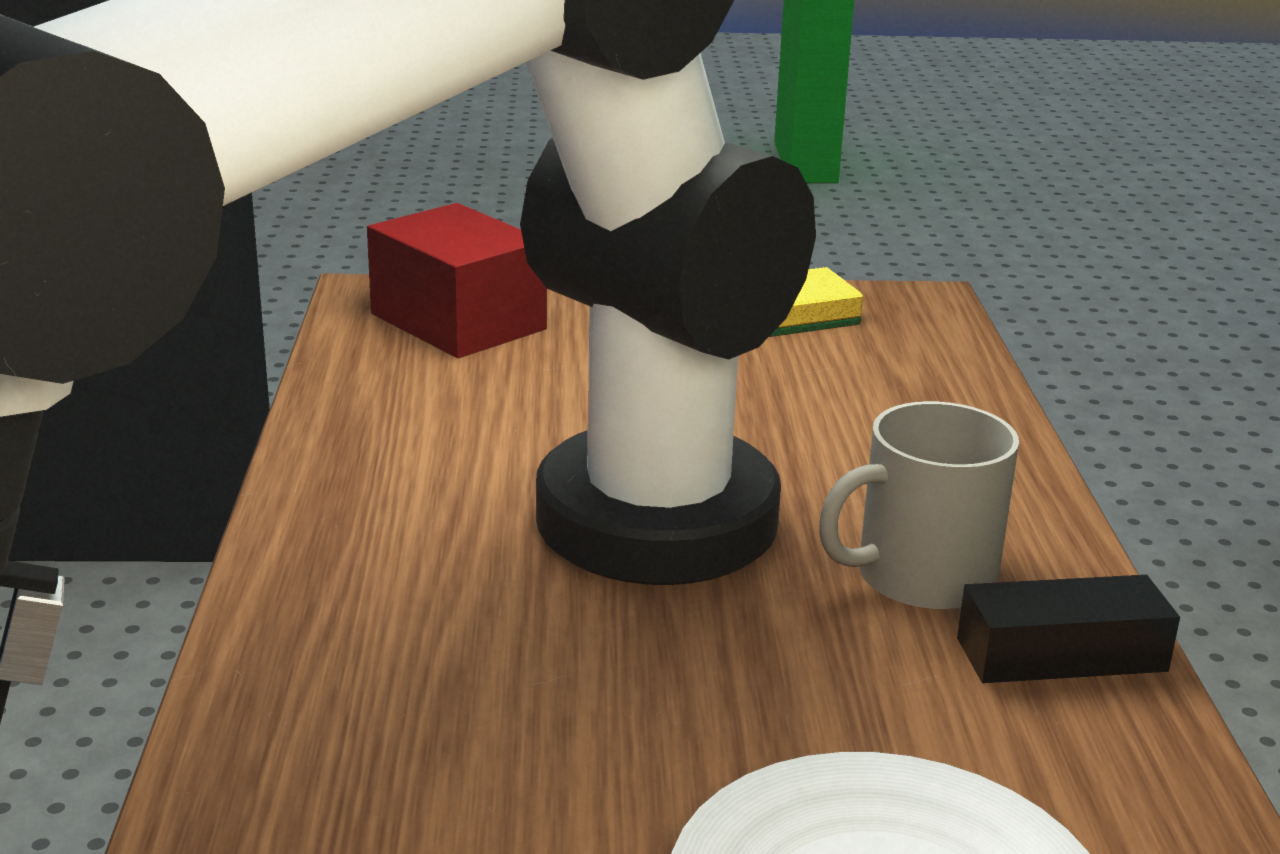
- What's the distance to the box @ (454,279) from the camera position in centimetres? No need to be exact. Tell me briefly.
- The camera is 115 cm from the box @ (454,279).
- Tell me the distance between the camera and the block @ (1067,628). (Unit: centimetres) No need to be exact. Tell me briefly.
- 83 cm.
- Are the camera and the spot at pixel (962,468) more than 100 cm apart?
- no
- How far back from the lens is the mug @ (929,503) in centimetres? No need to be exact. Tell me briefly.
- Approximately 87 cm.
